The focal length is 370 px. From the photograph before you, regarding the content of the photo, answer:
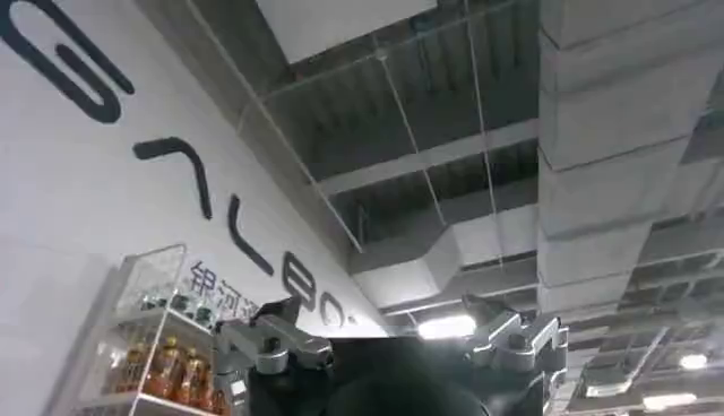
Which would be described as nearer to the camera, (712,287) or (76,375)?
(76,375)

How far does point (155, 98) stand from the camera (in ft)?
3.37

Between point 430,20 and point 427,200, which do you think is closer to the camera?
point 430,20

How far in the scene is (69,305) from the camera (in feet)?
2.11

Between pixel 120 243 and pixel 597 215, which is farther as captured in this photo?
pixel 597 215

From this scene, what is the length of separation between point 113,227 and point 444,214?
1801 mm

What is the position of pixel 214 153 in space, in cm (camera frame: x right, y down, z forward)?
(-45.7, -18.1, 122.2)

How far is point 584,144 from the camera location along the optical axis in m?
1.46

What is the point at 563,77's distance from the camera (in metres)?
1.25

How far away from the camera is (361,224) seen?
2.33 metres

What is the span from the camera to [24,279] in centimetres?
58.9

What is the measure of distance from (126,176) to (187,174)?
213 mm

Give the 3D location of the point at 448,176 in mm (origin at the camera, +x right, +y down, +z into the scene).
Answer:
(571, -179, 2156)

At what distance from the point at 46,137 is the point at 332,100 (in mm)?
1327

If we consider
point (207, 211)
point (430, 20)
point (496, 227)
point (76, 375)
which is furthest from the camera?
point (496, 227)

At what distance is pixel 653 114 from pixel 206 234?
5.312 feet

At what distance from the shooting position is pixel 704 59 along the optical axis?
47.01 inches

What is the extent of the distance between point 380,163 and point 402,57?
513mm

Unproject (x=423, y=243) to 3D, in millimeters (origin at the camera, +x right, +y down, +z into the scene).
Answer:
(422, 211, 2145)

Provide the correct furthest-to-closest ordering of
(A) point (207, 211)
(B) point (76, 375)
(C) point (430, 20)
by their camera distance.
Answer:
(C) point (430, 20) → (A) point (207, 211) → (B) point (76, 375)

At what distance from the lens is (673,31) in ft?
3.72

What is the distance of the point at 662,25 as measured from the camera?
1119mm

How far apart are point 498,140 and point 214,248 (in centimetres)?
141.5
